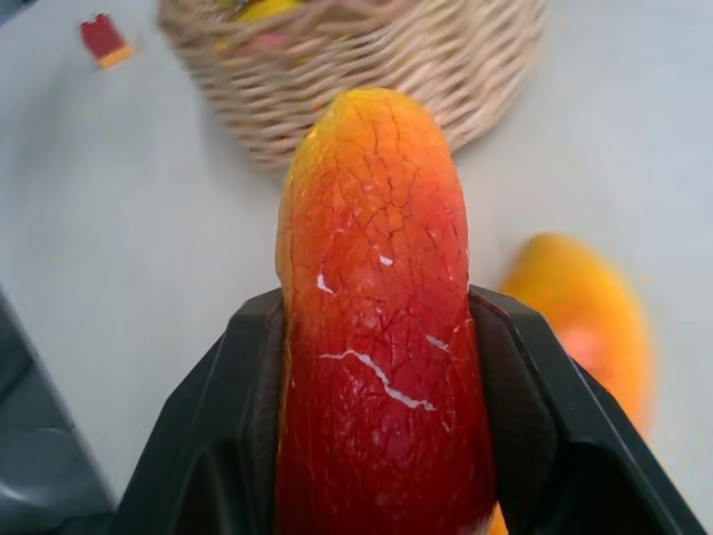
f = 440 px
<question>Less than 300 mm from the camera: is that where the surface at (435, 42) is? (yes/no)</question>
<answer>yes</answer>
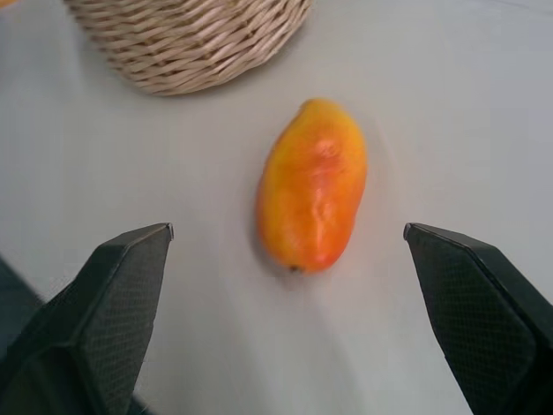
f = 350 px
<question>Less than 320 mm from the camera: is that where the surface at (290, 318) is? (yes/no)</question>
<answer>yes</answer>
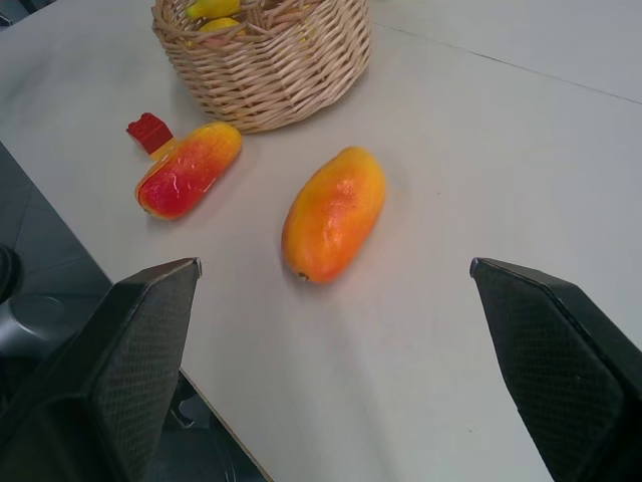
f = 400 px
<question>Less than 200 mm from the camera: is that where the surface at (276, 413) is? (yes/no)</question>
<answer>no</answer>
